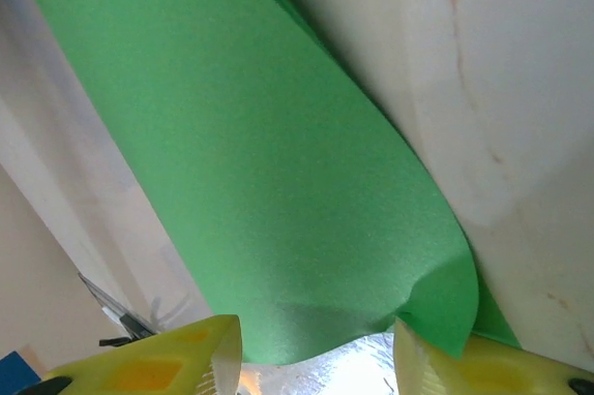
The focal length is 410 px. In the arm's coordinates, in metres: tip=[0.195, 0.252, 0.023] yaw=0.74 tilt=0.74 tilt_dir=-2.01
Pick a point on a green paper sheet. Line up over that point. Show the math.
Green paper sheet: pixel (307, 221)
Spot straight below the gripper: (348, 304)
Gap right in the picture ≈ -0.012 m
Gap up in the picture ≈ 0.022 m
Picture right, in the arm's axes = (cos(yaw), sin(yaw)) = (cos(0.74), sin(0.74)) = (0.738, 0.674)
Picture up, in the arm's axes = (-sin(yaw), cos(yaw)) = (-0.674, 0.738)
Move = gap right · picture right + gap up · picture up = -0.012 · (0.738, 0.674) + 0.022 · (-0.674, 0.738) = (-0.024, 0.008) m
Target = tip + move = (0.195, 0.252) + (-0.024, 0.008) = (0.171, 0.260) m
Distance to move = √((-0.024)² + 0.008²) = 0.025 m
Lined up before the move (within 0.02 m)? 0.025 ≥ 0.02, so no
